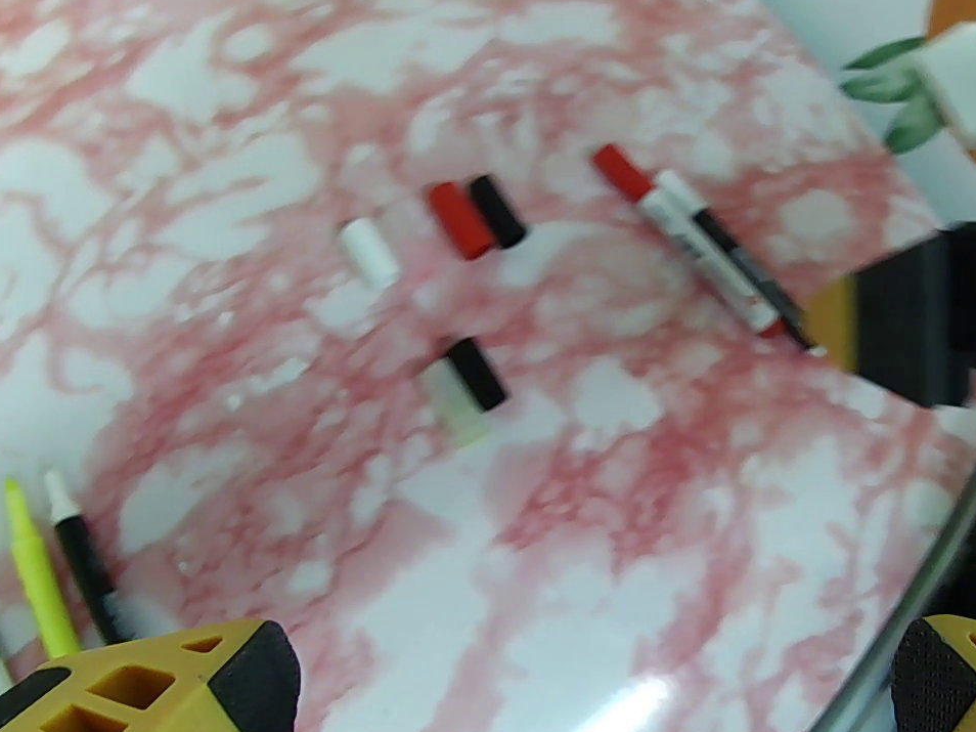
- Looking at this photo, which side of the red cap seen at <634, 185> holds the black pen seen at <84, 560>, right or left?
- Left.
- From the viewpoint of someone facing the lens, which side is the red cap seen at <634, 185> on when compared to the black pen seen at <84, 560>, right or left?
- Left.
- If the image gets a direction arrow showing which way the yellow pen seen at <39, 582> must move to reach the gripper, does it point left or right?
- Right.
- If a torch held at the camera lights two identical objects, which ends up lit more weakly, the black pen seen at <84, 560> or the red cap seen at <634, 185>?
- The red cap.
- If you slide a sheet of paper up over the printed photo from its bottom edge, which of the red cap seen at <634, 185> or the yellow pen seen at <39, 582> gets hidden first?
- The yellow pen.
